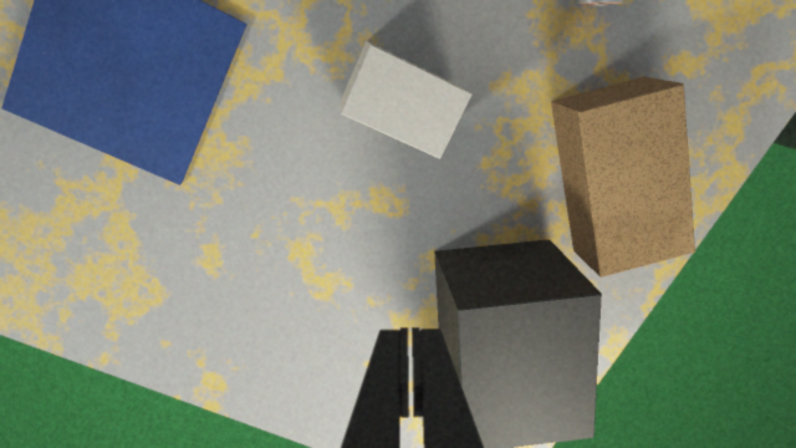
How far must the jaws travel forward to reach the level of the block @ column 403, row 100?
19.1 centimeters
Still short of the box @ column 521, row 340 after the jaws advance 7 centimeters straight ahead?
Yes
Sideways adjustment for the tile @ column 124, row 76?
Left by 16.6 centimeters
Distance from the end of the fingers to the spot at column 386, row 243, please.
25.9 centimeters
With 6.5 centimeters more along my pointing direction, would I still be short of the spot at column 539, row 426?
Yes
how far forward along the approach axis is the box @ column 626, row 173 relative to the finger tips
21.0 centimeters
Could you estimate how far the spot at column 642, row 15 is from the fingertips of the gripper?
31.2 centimeters
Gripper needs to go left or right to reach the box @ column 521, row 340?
Right
